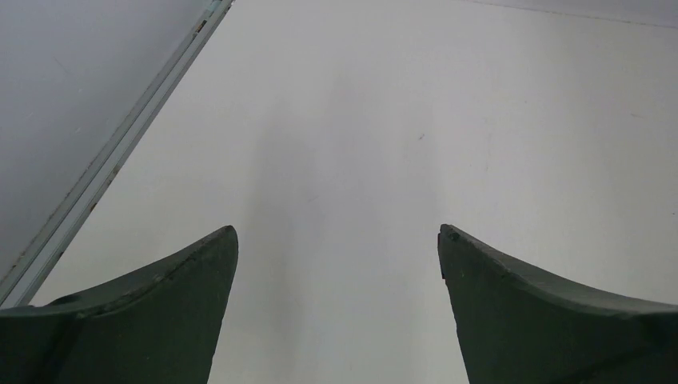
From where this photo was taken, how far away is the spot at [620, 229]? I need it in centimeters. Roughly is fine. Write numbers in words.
Twenty-six centimetres.
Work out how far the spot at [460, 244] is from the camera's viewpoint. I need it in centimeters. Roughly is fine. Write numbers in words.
Twelve centimetres.
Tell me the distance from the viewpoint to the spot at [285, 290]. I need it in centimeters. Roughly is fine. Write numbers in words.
Twenty-three centimetres.
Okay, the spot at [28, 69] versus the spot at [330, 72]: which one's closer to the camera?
The spot at [28, 69].
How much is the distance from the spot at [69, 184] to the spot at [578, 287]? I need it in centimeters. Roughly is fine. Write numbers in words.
Thirty-seven centimetres.
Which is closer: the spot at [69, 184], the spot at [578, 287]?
The spot at [578, 287].
